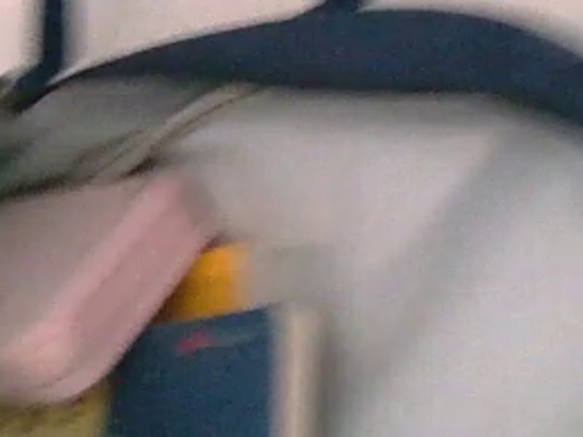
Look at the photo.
Query: Which is nearer to us in this shot, the point at x=503, y=212 or the point at x=55, y=1?
A. the point at x=503, y=212
B. the point at x=55, y=1
Result: A
Query: Can you tell if the point at x=250, y=215 is closer to the camera than the point at x=485, y=404?
A. No
B. Yes
Result: A
Query: Work out how far the point at x=500, y=109 is from the camera's viewpoint.
A. 12 inches
B. 6 inches
Result: A
Query: What's the camera depth reading for the point at x=399, y=41?
A. 19 inches
B. 13 inches
C. 27 inches
Result: B
Query: Tell me how far into the scene the point at x=446, y=73 sits, measured from the camera.
A. 21 inches
B. 4 inches
C. 7 inches
D. 12 inches
Result: D
